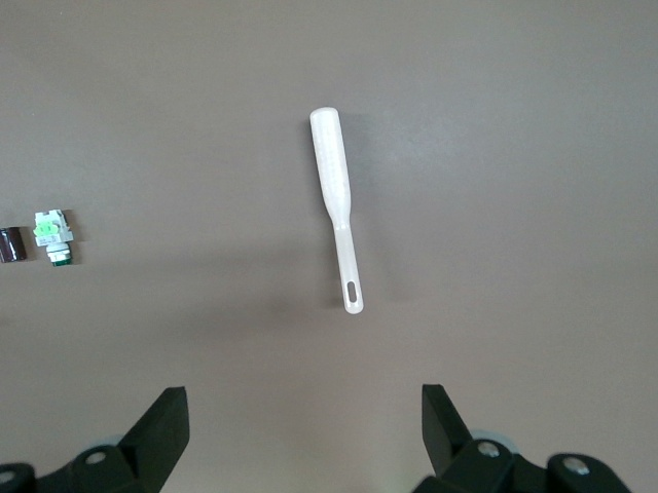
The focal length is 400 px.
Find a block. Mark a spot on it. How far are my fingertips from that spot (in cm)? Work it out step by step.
Where the fingertips would meet: pixel (305, 392), depth ≈ 16.4 cm
Block: pixel (11, 245), depth ≈ 59.5 cm
Forward = object depth − fingertip depth = 59.5 − 16.4 = 43.1 cm
Right of the fingertips ≈ -47.2 cm
Down from the fingertips ≈ -6.3 cm
Distance = √(forward² + right² + down²) = √(43.1² + (-47.2)² + (-6.3)²) = 64.2 cm
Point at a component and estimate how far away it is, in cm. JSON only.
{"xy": [51, 236], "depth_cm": 57.8}
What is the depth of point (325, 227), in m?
0.590
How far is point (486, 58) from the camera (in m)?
0.542
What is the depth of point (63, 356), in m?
0.638
